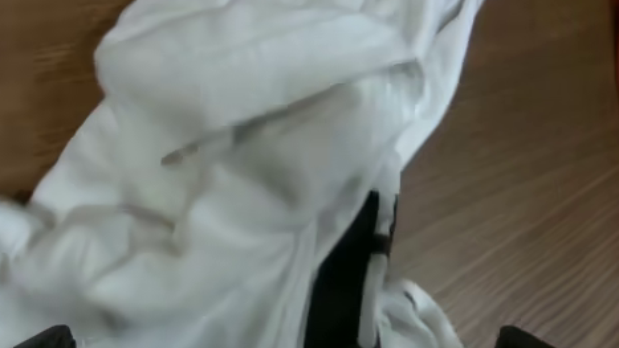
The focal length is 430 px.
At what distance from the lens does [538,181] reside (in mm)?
315

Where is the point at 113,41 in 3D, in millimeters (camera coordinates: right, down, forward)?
(-66, -44, 143)

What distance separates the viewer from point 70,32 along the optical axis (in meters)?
0.158

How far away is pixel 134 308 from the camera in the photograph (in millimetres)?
117

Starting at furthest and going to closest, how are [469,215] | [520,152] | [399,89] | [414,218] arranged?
[520,152]
[469,215]
[414,218]
[399,89]

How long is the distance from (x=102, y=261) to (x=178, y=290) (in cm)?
2.2

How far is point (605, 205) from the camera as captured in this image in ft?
1.199

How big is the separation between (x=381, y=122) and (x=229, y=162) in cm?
5.7

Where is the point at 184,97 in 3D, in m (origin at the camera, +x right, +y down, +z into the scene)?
(-0.039, -0.024, 0.134)

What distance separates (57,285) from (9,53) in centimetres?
8.7

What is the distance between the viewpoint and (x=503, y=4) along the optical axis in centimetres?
31.0

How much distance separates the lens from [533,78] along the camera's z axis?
32.2 cm

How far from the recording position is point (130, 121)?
0.479ft

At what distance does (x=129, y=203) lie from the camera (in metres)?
0.157

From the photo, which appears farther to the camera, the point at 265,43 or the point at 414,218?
the point at 414,218

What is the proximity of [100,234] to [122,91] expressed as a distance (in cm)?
4.9

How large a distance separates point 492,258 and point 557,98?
0.145 metres

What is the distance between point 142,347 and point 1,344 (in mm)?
39

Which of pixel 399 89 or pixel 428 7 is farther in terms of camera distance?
pixel 428 7

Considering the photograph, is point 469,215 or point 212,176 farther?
point 469,215

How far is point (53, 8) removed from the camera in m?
0.156

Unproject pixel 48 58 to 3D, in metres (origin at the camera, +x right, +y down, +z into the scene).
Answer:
(-0.095, -0.042, 0.153)

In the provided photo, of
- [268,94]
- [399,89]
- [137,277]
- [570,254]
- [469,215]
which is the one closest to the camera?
[137,277]
